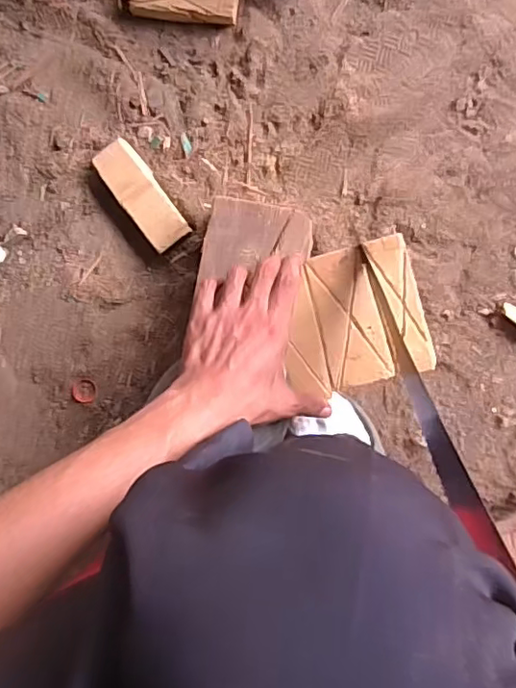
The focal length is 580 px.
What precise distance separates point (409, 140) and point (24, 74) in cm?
43.0

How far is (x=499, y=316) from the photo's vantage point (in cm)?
63.5

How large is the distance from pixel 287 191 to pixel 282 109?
0.090 metres

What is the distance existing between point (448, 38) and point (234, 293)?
377 mm

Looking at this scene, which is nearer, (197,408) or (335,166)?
(197,408)

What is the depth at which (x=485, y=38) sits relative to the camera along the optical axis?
60.7cm

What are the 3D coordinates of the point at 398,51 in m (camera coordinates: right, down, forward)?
(0.149, -0.315, 0.607)

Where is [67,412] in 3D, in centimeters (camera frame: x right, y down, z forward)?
(-21.6, 7.4, 64.3)

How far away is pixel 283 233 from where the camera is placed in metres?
0.554

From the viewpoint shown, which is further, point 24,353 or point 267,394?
point 24,353

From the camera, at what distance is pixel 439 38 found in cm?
60.6

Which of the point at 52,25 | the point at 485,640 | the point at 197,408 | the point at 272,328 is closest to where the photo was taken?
the point at 485,640

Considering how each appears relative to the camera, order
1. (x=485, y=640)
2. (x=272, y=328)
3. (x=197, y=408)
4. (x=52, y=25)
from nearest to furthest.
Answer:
(x=485, y=640)
(x=197, y=408)
(x=272, y=328)
(x=52, y=25)

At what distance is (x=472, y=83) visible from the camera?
61.4 centimetres

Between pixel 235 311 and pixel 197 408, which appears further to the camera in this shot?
pixel 235 311

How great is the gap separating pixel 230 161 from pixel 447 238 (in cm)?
24.9

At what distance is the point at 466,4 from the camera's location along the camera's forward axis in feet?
1.967

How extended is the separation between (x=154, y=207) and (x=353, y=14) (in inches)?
11.83

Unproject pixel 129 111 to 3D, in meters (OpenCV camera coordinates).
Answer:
(-0.142, -0.257, 0.606)

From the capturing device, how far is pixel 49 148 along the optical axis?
0.609 meters

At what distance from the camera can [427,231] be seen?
0.631m

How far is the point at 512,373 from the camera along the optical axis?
0.642m

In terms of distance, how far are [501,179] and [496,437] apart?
275 mm
